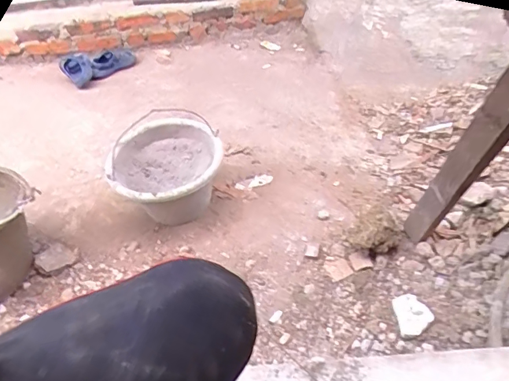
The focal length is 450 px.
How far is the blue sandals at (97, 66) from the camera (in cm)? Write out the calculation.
Edges: (66, 76), (129, 49)
Real size ≈ 24.3 cm
Apparent size = √((129 − 66)² + (76 − 49)²) = 69 px
Depth = focal length × real size / apparent size = 450 × 24.3 / 69 = 158.5 cm
